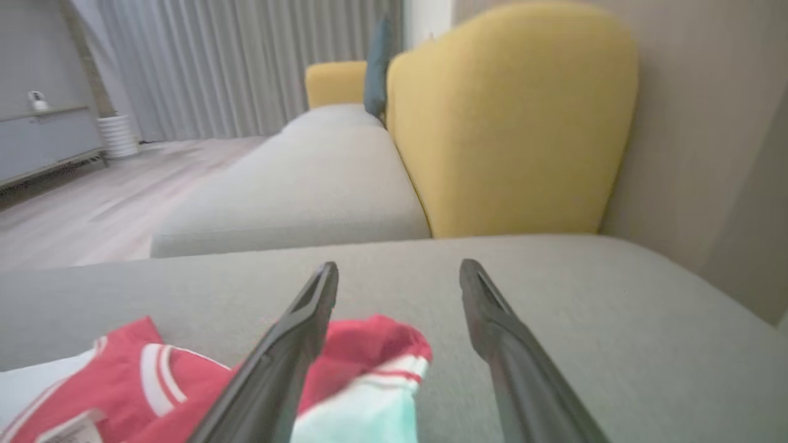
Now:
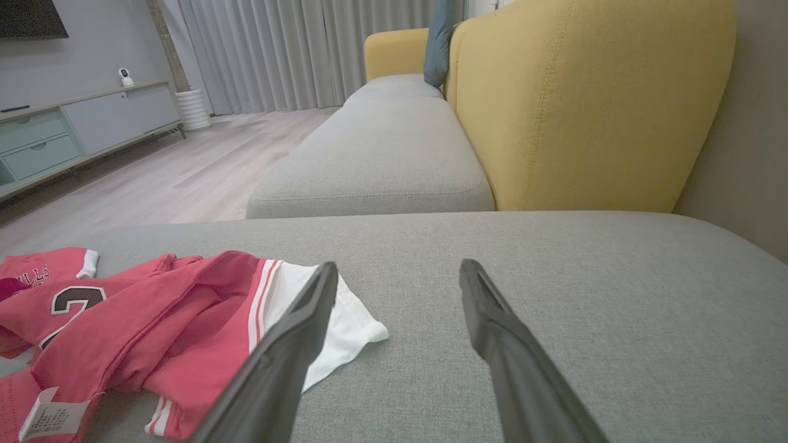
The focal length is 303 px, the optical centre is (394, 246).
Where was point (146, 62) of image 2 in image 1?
[65, 85]
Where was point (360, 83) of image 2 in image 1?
[303, 111]
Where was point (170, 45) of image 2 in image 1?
[94, 68]
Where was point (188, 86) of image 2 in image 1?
[113, 111]
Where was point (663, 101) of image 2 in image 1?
[576, 127]
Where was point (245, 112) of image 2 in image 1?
[180, 139]
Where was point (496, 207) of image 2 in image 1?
[431, 232]
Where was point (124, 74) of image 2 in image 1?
[36, 97]
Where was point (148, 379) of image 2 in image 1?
out of view
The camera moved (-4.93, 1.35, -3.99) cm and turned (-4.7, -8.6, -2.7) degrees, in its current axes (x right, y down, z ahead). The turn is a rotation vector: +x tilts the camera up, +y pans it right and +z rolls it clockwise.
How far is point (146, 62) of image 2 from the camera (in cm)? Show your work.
Same point in image 1: (65, 85)
Lens distortion: too large to triangulate
Estimated depth: about 273.0 cm
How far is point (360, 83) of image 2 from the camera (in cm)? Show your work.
Same point in image 1: (303, 111)
Lens distortion: small
Corrected for the turn = (303, 111) rotated by (4.7, 8.6, 2.7) degrees = (355, 82)
Disparity in x = 355 - 360 = -5 px, too small to triangulate
Estimated depth: about 348.5 cm
